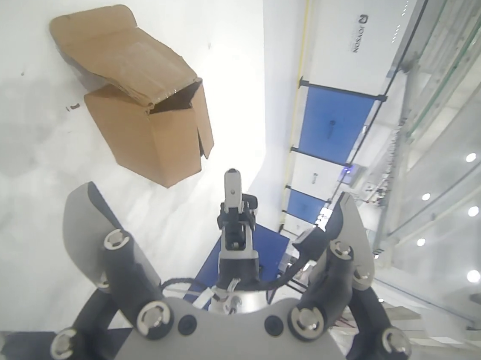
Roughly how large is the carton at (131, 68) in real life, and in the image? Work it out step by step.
True size: about 16.4 cm
Edge pixels: (100, 8), (187, 176)
Size in the image = sqrt((187 - 100)^2 + (176 - 8)^2) = 189 px
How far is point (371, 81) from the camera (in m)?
2.528
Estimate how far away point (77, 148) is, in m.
0.191
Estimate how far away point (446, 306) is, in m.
3.968
